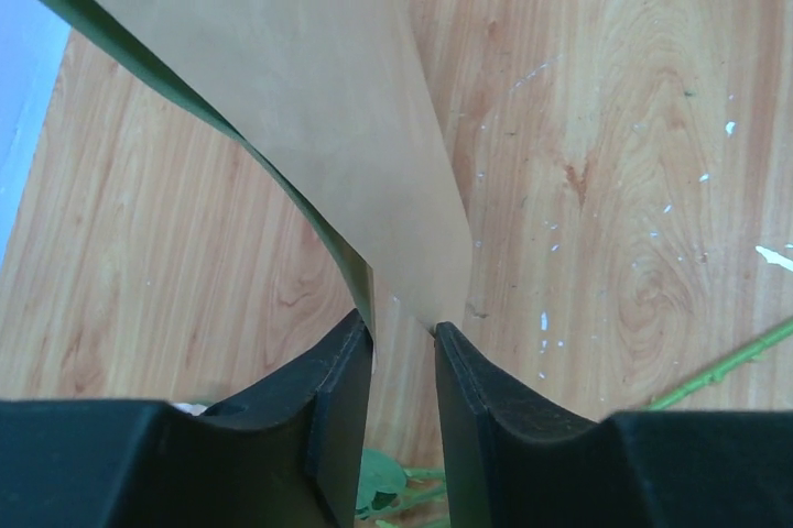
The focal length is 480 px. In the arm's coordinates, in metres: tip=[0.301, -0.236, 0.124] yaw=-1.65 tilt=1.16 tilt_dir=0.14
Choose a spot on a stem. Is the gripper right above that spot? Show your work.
Stem: pixel (712, 374)
Going straight down, the gripper lands at: (491, 352)
Offset right in the image ≈ 0.096 m
Offset up in the image ≈ -0.010 m
Image right, in the arm's axes = (cos(yaw), sin(yaw)) = (cos(-1.65), sin(-1.65)) = (-0.079, -0.997)
Image up, in the arm's axes = (-sin(yaw), cos(yaw)) = (0.997, -0.079)
Move = offset right · image right + offset up · image up = 0.096 · (-0.079, -0.997) + (-0.010) · (0.997, -0.079) = (-0.018, -0.095) m
Goal = tip + move = (0.301, -0.236) + (-0.018, -0.095) = (0.283, -0.331) m
Length of the move = √((-0.018)² + (-0.095)²) = 0.097 m
Lined up (within 0.02 m)? 0.097 ≥ 0.02, so no
